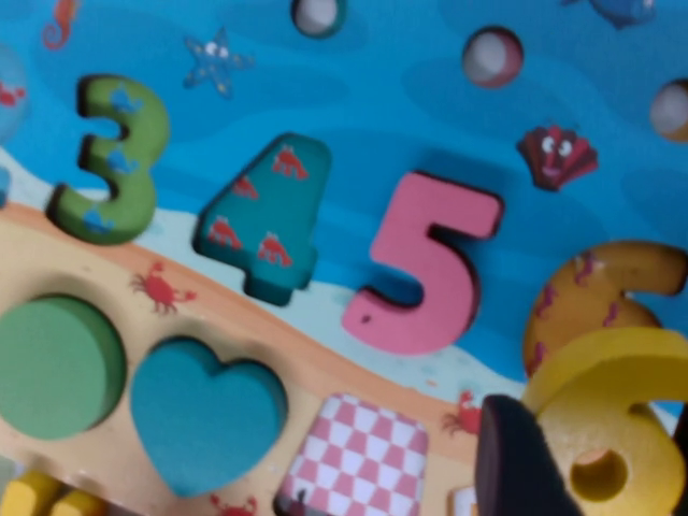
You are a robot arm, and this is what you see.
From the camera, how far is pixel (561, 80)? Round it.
14 cm.
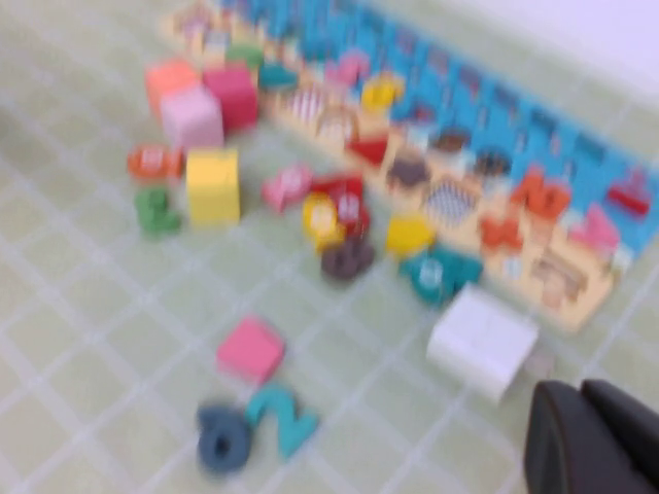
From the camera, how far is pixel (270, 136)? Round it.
51 cm.
